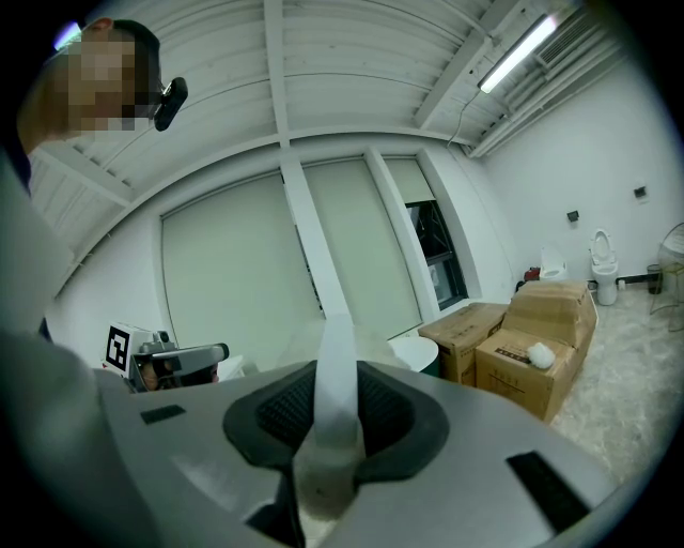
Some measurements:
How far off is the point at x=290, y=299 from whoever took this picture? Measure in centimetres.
137.0 centimetres
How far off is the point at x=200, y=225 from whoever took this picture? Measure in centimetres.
126.8 centimetres
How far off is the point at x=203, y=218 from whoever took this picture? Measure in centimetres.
127.9 centimetres
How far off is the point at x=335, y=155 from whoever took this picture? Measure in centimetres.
153.4 centimetres
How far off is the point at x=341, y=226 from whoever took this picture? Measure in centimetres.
150.2 centimetres
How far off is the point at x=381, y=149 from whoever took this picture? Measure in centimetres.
160.1 centimetres
